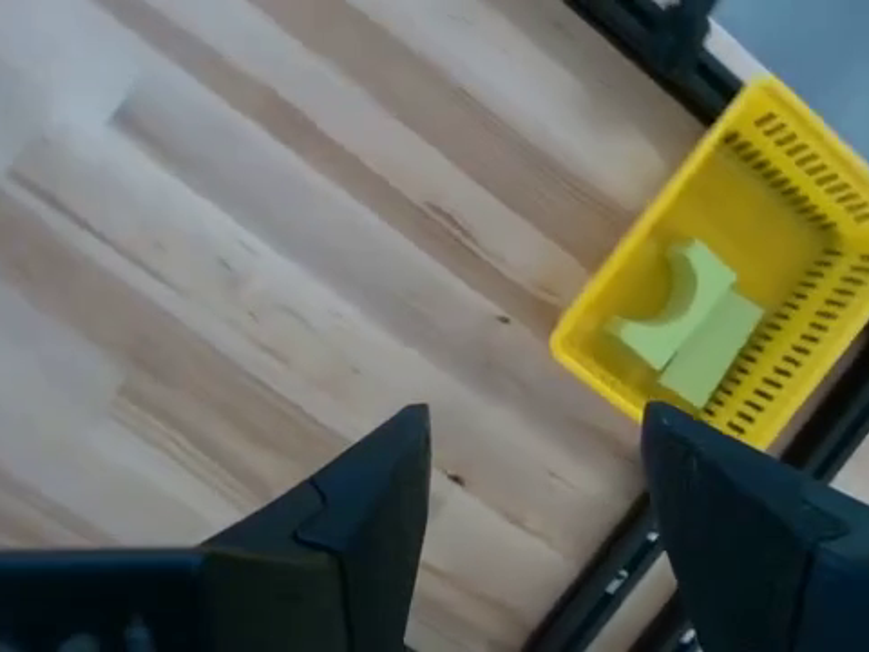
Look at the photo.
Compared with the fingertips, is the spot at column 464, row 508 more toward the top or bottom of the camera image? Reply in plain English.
The spot at column 464, row 508 is nearer the bottom of the camera image than the fingertips.
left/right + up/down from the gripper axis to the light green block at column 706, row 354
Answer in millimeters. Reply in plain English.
To center the light green block at column 706, row 354 on the tool axis, the gripper moves 104 mm right and 65 mm down.
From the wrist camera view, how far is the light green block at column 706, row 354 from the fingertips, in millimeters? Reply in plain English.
The Euclidean distance from the gripper fingertips to the light green block at column 706, row 354 is 223 mm.
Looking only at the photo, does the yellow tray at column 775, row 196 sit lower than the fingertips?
No.
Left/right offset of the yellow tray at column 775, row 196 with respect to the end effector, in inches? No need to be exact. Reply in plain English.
The arm's lateral step to align the jaws with the yellow tray at column 775, row 196 is 6 in right.
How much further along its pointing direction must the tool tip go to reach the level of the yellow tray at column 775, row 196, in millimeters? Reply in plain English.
Depth-wise, along the approach, the yellow tray at column 775, row 196 lies in front of the fingers by 222 mm.
